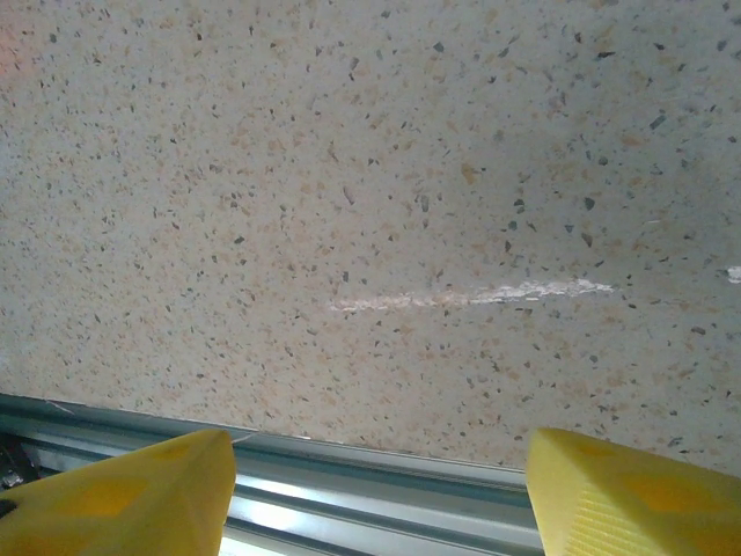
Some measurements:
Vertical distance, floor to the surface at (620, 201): 0.0 centimeters.
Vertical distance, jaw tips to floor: 6.9 centimeters.
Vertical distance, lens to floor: 13.2 centimeters.
